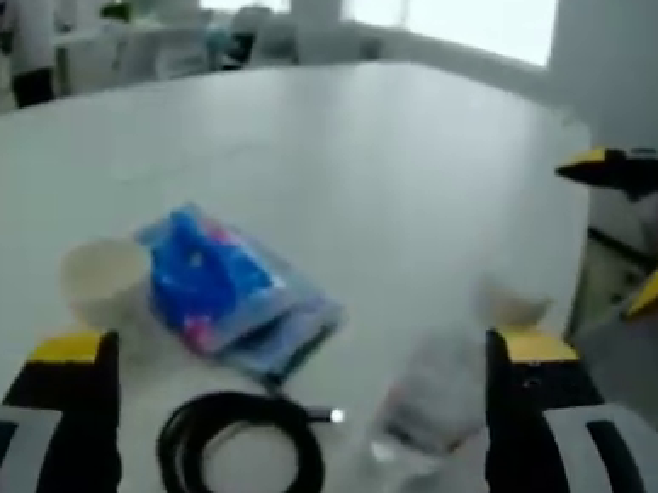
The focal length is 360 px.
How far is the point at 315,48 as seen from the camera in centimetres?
149.2

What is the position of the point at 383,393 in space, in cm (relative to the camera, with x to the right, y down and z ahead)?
(4.5, 11.9, 27.2)

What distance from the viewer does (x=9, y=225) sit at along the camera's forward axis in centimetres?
33.1

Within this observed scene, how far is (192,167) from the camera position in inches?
20.77

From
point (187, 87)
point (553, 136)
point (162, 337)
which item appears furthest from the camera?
point (553, 136)

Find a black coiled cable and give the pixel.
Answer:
[242,463]

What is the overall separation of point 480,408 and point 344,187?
432 millimetres

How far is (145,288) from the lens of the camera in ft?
0.766

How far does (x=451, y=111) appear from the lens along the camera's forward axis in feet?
3.423

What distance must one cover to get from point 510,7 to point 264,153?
227.7 cm

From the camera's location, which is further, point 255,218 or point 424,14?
point 424,14

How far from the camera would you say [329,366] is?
28.9 centimetres

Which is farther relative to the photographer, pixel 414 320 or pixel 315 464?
pixel 414 320

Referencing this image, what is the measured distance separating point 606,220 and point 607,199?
0.472ft

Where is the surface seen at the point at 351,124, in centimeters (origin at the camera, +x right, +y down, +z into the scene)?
(5.3, -27.5, 79.1)

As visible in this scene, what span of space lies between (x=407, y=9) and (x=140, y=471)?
9.596 feet

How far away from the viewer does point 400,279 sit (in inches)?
15.25

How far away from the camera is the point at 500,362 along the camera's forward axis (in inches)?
3.74
